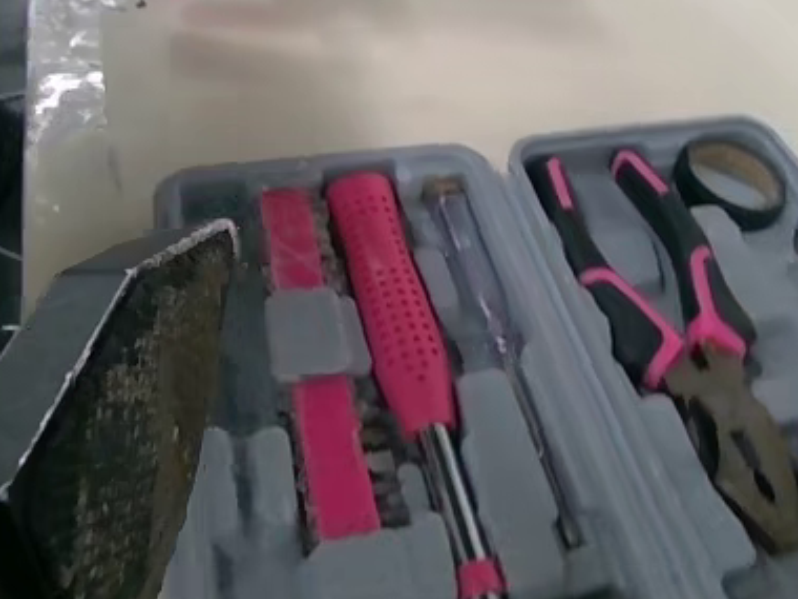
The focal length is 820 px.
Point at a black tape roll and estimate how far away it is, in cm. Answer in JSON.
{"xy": [712, 154], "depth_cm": 31.2}
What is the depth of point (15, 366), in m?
0.063
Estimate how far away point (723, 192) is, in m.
0.303
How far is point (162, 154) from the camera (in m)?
0.316
